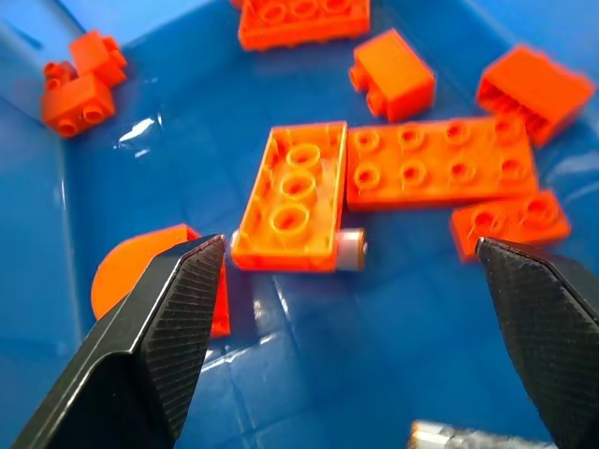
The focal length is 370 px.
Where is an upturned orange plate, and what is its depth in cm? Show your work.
Location: (289, 201)
Opposite edges: (251, 193), (342, 199)
Span in the image = √((342 - 251)² + (199 - 193)²) = 91 px
Real span ≈ 3.3 cm
Distance from the camera = focal length × real span / span in the image = 370 × 3.3 / 91 = 13.4 cm
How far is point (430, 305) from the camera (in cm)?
12.3
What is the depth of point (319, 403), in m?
0.119
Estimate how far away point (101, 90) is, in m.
0.195
